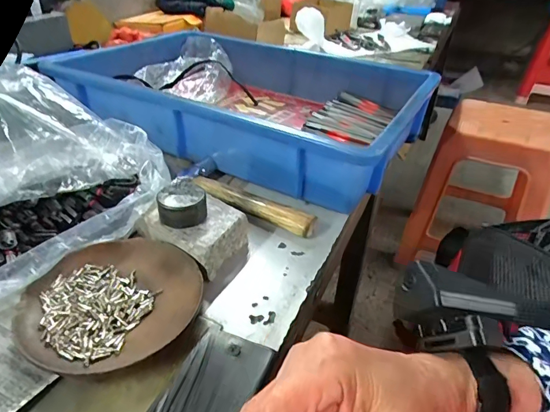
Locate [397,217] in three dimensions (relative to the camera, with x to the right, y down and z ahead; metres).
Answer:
(0.477, 0.046, 1.581)

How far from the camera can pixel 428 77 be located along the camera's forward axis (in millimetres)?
536

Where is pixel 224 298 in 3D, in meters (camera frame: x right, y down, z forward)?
(-0.037, 0.068, 0.297)

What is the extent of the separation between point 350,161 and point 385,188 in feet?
4.277

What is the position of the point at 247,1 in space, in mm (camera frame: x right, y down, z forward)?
(-73, -542, 1071)

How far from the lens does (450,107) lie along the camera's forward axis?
262.3cm

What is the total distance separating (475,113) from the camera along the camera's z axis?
1.126 meters

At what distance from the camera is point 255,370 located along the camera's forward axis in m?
0.240

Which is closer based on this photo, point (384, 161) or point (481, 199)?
point (384, 161)

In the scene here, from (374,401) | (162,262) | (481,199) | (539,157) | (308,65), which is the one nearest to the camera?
(374,401)

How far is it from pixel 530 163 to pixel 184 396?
109.4cm

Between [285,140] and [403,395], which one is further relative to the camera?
[285,140]

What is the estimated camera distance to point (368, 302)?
46.74 inches

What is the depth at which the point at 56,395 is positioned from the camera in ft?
0.750

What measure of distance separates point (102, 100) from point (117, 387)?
1.131 ft

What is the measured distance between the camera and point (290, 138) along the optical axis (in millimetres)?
357

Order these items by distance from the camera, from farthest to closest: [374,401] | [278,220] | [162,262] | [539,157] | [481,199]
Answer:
[481,199] → [539,157] → [278,220] → [162,262] → [374,401]

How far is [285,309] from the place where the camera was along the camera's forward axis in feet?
0.951

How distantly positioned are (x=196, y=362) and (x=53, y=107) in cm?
32.1

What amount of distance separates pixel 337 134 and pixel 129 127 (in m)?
0.251

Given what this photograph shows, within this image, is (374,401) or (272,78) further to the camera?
(272,78)

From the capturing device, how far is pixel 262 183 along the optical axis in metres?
0.422

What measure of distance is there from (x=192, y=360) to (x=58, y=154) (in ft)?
0.764
